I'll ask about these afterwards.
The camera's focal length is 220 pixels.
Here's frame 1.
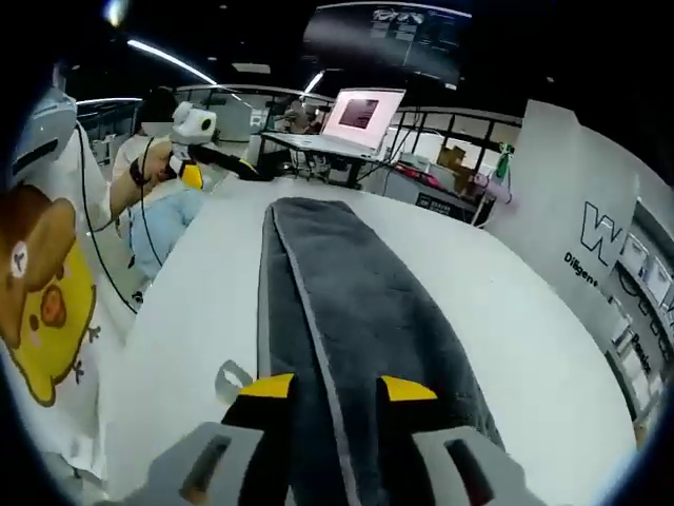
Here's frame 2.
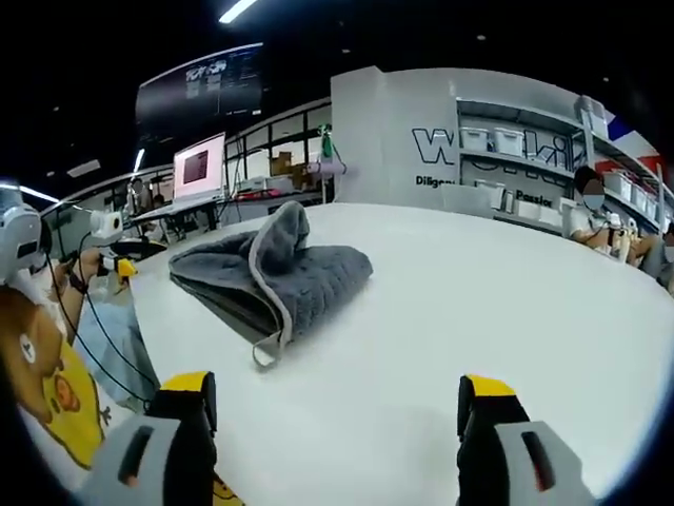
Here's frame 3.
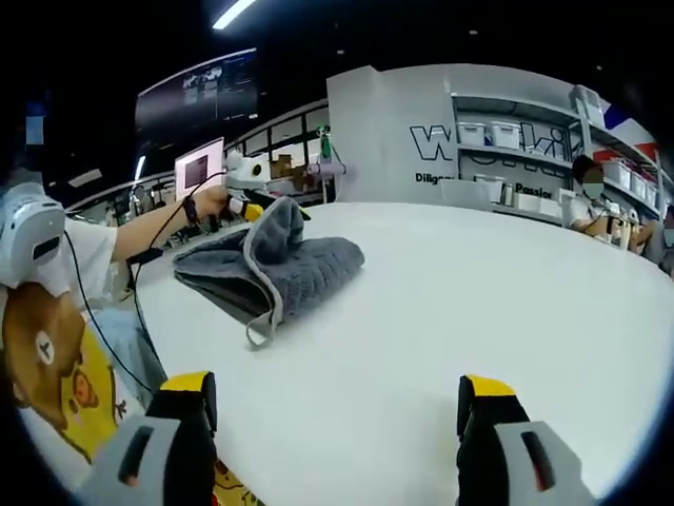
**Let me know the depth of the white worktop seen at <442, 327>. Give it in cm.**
The range from the camera to the white worktop seen at <442, 327> is 19.1 centimeters.

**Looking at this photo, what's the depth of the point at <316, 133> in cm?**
From where the picture was taken, the point at <316, 133> is about 342.7 centimeters away.

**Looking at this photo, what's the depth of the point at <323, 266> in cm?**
In this image, the depth of the point at <323, 266> is roughly 24.8 centimeters.

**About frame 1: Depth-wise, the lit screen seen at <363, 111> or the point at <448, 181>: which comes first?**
Of the point at <448, 181> and the lit screen seen at <363, 111>, the one nearer the lens is the lit screen seen at <363, 111>.

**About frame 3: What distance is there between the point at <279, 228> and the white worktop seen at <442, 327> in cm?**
The distance separating the point at <279, 228> and the white worktop seen at <442, 327> is roughly 20.8 centimeters.

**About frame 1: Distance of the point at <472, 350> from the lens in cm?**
The point at <472, 350> appears at a camera distance of 22.3 centimeters.

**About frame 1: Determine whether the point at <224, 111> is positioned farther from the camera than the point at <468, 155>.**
Yes.

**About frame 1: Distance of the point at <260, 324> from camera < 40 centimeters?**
Yes.

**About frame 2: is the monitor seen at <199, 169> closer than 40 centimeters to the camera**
No.

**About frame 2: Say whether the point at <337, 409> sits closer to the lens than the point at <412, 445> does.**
No.

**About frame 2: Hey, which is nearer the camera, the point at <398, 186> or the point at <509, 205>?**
For the point at <398, 186> versus the point at <509, 205>, closer to the camera is the point at <509, 205>.

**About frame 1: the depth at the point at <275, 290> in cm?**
The point at <275, 290> is at a depth of 21.3 centimeters.

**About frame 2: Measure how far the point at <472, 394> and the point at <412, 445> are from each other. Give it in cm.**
Between the point at <472, 394> and the point at <412, 445>, the distance is 5.8 centimeters.

